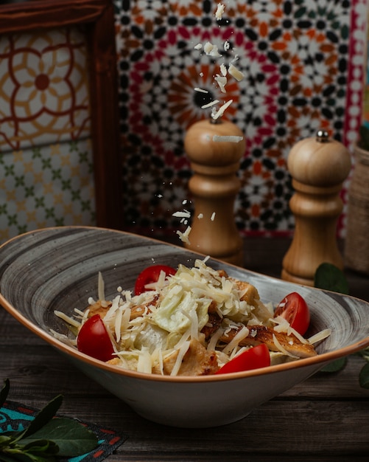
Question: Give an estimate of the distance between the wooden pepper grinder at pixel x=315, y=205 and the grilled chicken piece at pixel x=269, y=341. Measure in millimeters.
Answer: 248

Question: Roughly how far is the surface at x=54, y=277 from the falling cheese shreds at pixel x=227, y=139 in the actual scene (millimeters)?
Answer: 221

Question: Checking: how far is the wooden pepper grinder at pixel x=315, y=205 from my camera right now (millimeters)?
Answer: 1052

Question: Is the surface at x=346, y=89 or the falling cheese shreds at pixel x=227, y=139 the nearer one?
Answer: falling cheese shreds at pixel x=227, y=139

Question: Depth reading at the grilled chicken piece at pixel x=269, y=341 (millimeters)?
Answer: 832

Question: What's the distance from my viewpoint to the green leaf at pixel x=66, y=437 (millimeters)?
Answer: 795

